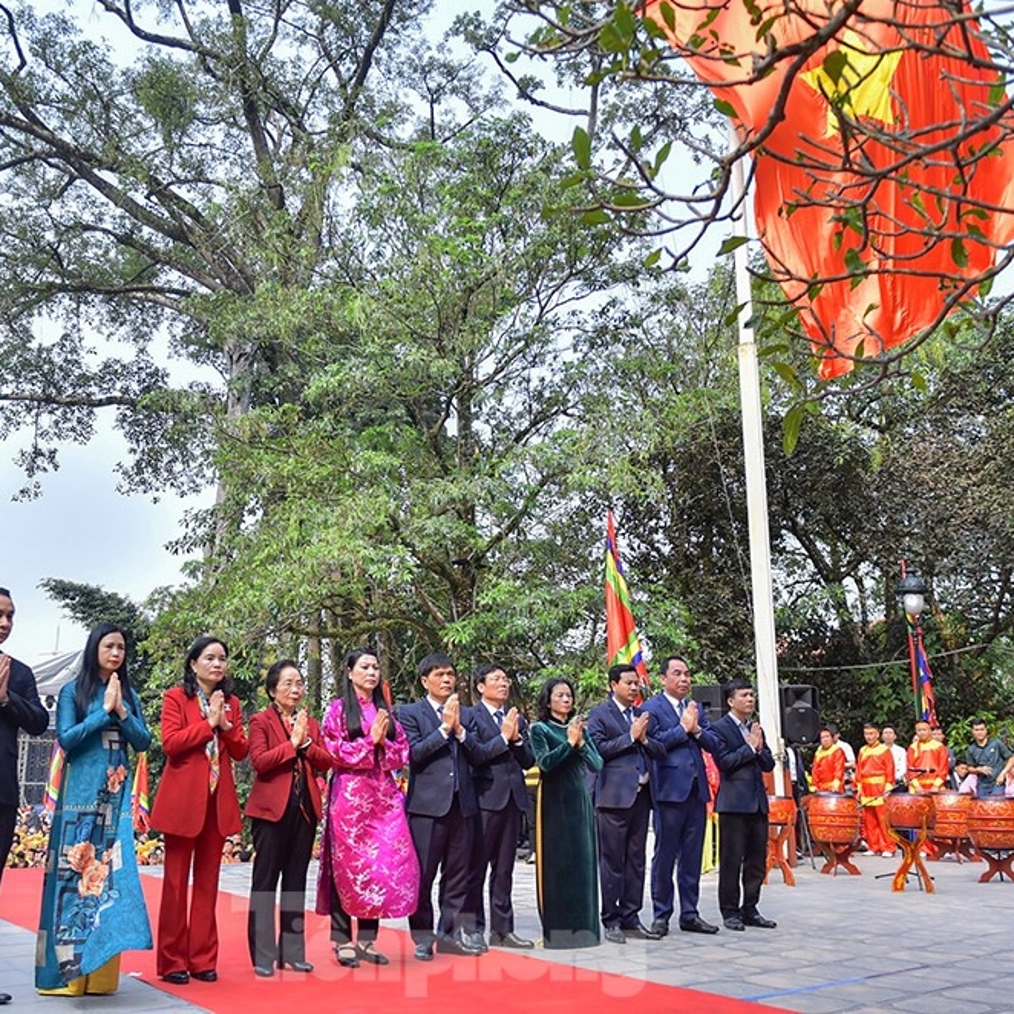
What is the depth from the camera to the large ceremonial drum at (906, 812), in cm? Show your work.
Edges: (885, 812), (935, 812)
True size across the view ≈ 35.3 cm
Size in the image = 935 - 885 = 50 px
Focal length ≈ 1120 px
Depth = focal length × true size / size in the image = 1120 × 35.3 / 50 = 790.7 cm
